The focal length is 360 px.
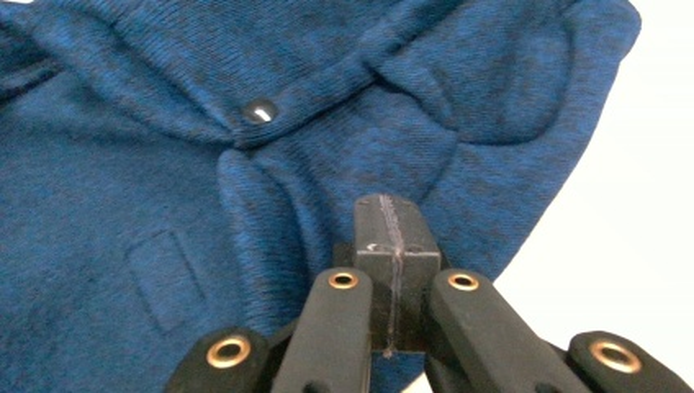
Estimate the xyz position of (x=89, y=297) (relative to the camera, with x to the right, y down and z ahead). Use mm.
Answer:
(-86, 34, 118)

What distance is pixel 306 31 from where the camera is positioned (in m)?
0.177

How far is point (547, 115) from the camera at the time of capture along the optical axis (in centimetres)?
15.4

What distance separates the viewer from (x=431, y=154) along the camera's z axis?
0.147 metres

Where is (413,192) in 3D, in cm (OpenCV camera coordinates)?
(2.6, -0.1, 13.7)

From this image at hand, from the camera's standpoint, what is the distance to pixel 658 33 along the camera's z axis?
0.187m

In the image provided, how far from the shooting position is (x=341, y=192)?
0.141 meters

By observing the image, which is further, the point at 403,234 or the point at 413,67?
the point at 413,67

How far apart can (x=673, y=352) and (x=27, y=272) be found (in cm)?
22.2

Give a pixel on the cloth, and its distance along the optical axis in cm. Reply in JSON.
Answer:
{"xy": [205, 164], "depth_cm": 16.0}

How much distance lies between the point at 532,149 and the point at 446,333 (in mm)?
108

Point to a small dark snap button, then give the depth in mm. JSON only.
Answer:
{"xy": [259, 112], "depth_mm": 162}

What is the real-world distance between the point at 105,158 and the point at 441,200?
150 mm

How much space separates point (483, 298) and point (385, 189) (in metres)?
0.078

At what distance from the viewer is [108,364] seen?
0.338 ft

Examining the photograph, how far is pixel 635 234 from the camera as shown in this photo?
0.139m

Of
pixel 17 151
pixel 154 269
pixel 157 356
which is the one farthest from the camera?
pixel 17 151

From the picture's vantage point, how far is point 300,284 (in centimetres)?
10.9

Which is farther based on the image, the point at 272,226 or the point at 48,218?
the point at 48,218
